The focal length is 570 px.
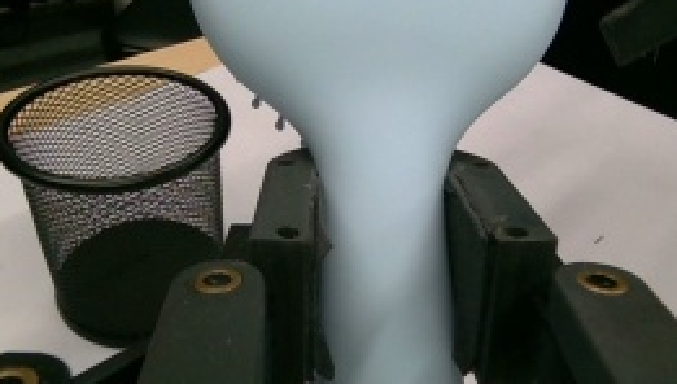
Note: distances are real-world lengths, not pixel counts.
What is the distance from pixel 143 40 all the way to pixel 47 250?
0.841 m

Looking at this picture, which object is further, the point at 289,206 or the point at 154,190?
the point at 154,190

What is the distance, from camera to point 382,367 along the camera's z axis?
93 millimetres

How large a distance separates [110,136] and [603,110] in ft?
1.312

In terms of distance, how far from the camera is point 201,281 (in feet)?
0.241

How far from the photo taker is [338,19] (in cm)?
9.6

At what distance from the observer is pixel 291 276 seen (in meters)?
0.080

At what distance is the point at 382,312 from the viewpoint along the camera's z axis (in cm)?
9.4

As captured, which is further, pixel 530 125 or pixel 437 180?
pixel 530 125

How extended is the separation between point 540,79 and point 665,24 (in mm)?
276

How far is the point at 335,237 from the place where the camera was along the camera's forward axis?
0.099 metres

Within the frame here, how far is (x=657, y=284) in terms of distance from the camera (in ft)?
1.064

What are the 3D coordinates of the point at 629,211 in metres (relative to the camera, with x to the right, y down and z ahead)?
(0.195, 0.013, 0.376)

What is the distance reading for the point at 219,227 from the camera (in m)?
0.258

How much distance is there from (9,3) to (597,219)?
7.054 ft

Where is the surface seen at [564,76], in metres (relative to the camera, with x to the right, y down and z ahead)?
(0.210, -0.108, 0.524)

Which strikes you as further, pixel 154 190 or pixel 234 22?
pixel 154 190

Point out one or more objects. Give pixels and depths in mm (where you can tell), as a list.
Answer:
- mesh cup (115, 190)
- hairbrush (380, 55): 97 mm
